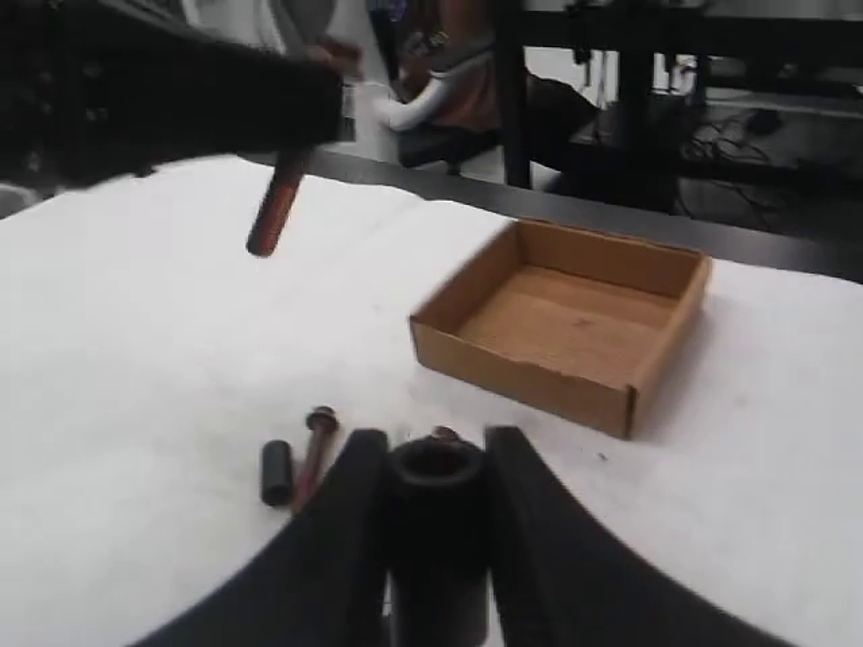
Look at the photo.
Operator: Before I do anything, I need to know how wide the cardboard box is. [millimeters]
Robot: approx. 157 millimeters
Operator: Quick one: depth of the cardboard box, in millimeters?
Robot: approx. 482 millimeters
